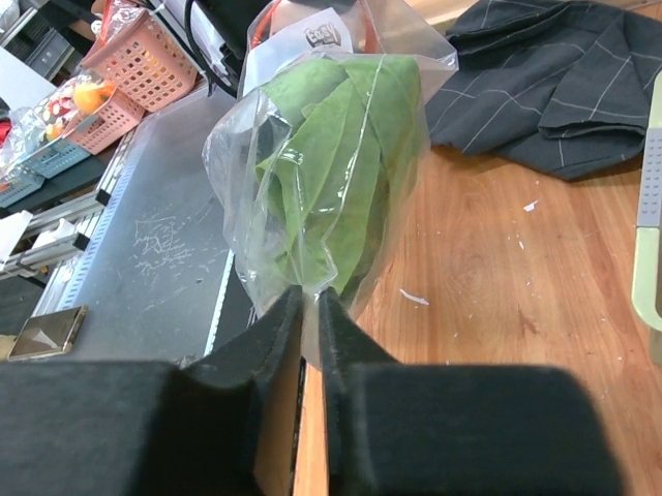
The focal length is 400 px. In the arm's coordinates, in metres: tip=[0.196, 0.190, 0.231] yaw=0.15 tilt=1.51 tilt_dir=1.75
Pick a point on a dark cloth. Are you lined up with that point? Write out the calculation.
Dark cloth: pixel (550, 92)
Going straight down, the gripper lands at: (447, 422)
Gap right in the image ≈ 0.158 m
Gap up in the image ≈ 0.272 m
Image right, in the arm's axes = (cos(yaw), sin(yaw)) = (cos(0.15), sin(0.15)) = (0.989, 0.149)
Image up, in the arm's axes = (-sin(yaw), cos(yaw)) = (-0.149, 0.989)
Move = gap right × image right + gap up × image up = 0.158 × (0.989, 0.149) + 0.272 × (-0.149, 0.989) = (0.116, 0.293) m
Goal = tip + move = (0.196, 0.190) + (0.116, 0.293) = (0.312, 0.483) m
Distance to move = √(0.116² + 0.293²) = 0.315 m
Lined up (within 0.02 m)? 0.315 ≥ 0.02, so no
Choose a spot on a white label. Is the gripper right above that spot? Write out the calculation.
White label: pixel (325, 26)
Going straight down, the gripper lands at: (447, 422)
Gap right in the image ≈ 0.013 m, after correcting for the viewing angle (in raw pixels, the point is left of the landing spot)
Gap up in the image ≈ 0.170 m
Image right, in the arm's axes = (cos(yaw), sin(yaw)) = (cos(0.15), sin(0.15)) = (0.989, 0.149)
Image up, in the arm's axes = (-sin(yaw), cos(yaw)) = (-0.149, 0.989)
Move = gap right × image right + gap up × image up = 0.013 × (0.989, 0.149) + 0.170 × (-0.149, 0.989) = (-0.012, 0.170) m
Goal = tip + move = (0.196, 0.190) + (-0.012, 0.170) = (0.184, 0.360) m
Distance to move = √((-0.012)² + 0.170²) = 0.170 m
Lined up (within 0.02 m)? 0.170 ≥ 0.02, so no
